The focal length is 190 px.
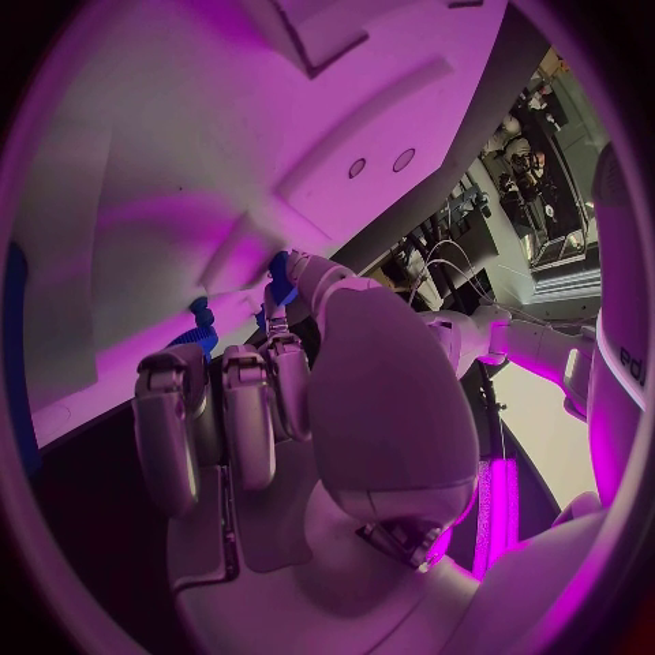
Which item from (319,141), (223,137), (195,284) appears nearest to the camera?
(223,137)

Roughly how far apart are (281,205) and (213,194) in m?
0.04

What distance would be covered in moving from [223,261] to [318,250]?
0.338 feet

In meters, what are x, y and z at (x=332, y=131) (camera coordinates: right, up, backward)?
(0.005, 0.073, -0.069)

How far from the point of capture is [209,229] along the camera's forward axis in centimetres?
7.4

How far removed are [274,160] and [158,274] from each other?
70mm

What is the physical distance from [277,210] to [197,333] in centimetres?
11.2

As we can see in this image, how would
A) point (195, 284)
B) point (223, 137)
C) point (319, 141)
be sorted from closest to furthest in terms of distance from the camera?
1. point (223, 137)
2. point (319, 141)
3. point (195, 284)

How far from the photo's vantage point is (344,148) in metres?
0.07

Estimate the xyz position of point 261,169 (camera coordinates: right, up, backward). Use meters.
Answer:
(-0.026, 0.054, -0.067)

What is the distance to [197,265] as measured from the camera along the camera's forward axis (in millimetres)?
87

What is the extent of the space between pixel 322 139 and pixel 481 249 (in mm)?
1414

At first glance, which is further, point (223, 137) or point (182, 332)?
point (182, 332)

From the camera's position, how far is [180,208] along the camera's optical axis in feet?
0.18

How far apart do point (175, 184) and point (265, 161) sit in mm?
37

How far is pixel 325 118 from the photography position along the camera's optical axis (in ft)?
0.20

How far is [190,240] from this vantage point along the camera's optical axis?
0.07 m

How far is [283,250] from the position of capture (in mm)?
130

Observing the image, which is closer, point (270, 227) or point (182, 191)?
point (182, 191)

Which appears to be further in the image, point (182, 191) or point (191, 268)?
point (191, 268)

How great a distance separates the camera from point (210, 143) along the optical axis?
43mm

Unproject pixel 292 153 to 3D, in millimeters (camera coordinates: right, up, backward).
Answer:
(-13, 62, -69)

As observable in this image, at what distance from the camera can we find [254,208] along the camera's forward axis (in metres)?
0.08
